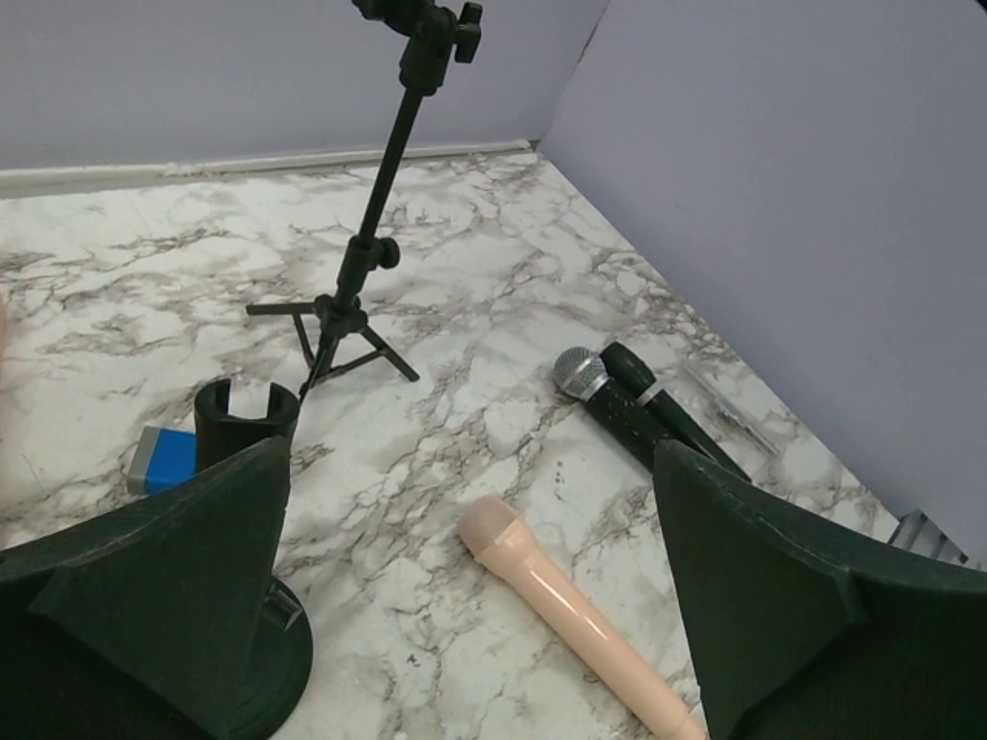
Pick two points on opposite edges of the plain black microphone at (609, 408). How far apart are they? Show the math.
True size ≈ 4.1 cm
Opposite edges: (597, 422), (625, 391)
Size in pixels = sqrt((625 - 597)^2 + (422 - 391)^2) = 42 px
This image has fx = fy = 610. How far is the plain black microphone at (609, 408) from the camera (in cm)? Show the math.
Distance from the camera = focal length * true size / size in pixels = 610 * 4.1 / 42 = 59.5 cm
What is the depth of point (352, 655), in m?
0.394
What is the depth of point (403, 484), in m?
0.487
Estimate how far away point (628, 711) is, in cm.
44.4
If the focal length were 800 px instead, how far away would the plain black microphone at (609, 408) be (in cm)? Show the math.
Distance from the camera = focal length * true size / size in pixels = 800 * 4.1 / 42 = 78.1 cm
